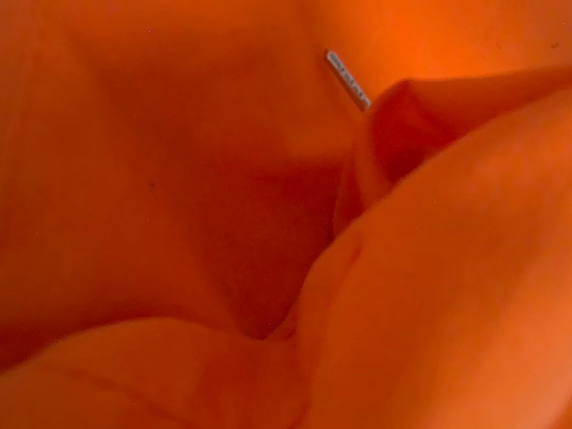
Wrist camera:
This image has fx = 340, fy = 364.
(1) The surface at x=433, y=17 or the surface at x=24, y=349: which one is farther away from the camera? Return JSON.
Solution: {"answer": "surface at x=433, y=17"}
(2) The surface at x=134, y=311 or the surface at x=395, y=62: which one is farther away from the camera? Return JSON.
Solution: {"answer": "surface at x=395, y=62"}
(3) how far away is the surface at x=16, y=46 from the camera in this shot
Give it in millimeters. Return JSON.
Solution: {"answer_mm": 76}
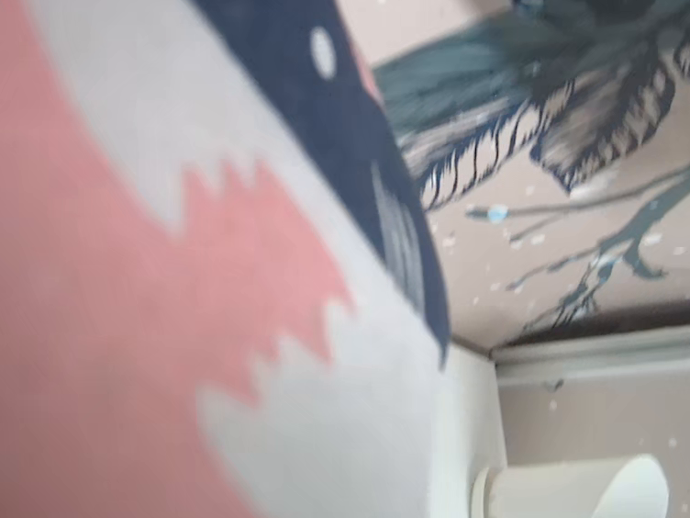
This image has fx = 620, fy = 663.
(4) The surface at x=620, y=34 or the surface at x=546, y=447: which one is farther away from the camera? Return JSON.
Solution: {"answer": "surface at x=546, y=447"}
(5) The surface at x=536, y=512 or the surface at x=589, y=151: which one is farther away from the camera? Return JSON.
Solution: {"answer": "surface at x=536, y=512"}
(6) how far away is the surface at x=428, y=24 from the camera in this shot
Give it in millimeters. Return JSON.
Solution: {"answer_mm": 300}
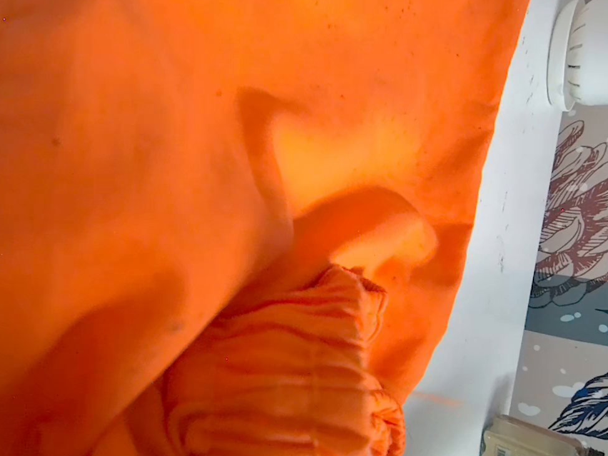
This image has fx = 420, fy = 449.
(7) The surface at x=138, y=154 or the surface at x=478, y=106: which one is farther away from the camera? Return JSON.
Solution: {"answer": "surface at x=478, y=106"}
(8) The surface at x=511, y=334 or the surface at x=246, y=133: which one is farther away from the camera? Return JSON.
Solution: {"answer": "surface at x=511, y=334"}
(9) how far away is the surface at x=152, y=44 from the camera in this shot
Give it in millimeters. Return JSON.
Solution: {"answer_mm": 95}
